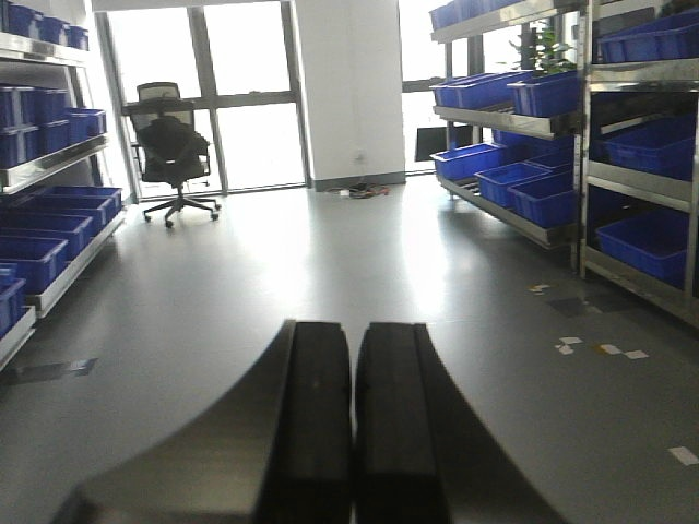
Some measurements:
From the lens, the spot at (261,241) is about 11.8 feet away.
Relative to the camera, the spot at (62,255) sits at a depth of 8.2 feet.
The camera sees the spot at (197,495) at a depth of 0.2 feet.
From the viewpoint of this photo, the spot at (376,226) is 12.2 feet away.
Comparing how far the spot at (303,483) and the spot at (162,276) are from the camera, the farther is the spot at (162,276).
The Euclidean distance from the spot at (376,226) to the spot at (261,241) measures 2.6 feet.
